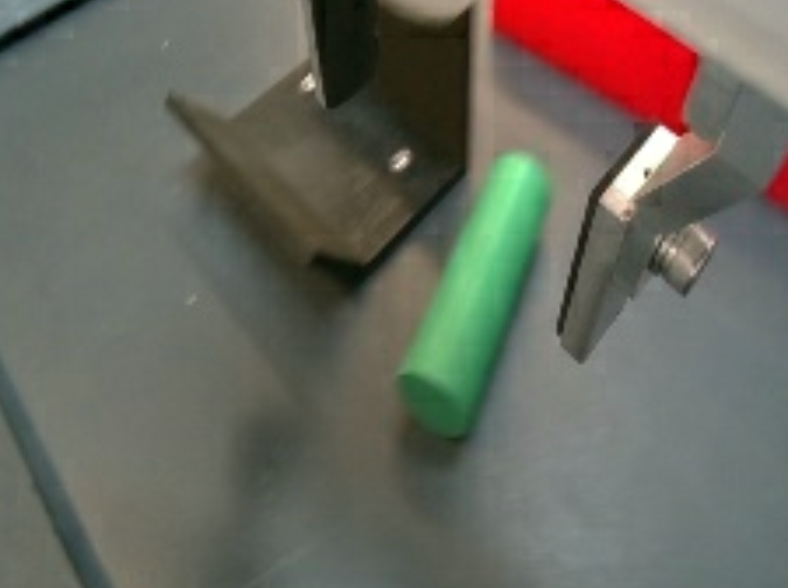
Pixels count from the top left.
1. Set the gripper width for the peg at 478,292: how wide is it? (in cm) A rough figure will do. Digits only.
3
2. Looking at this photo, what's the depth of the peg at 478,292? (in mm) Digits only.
224
